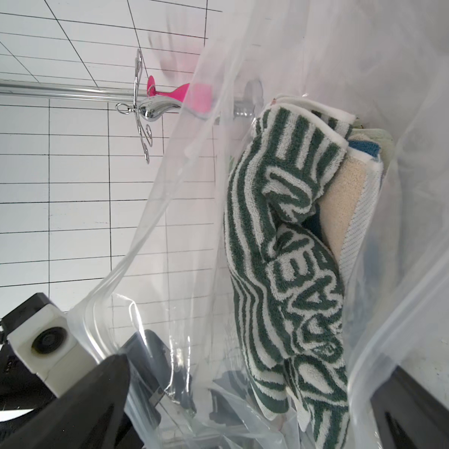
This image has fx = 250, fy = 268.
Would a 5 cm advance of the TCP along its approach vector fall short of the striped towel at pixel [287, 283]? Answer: Yes.
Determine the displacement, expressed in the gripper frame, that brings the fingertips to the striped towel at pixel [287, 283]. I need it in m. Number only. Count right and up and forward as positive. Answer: 0.030, -0.048, 0.107
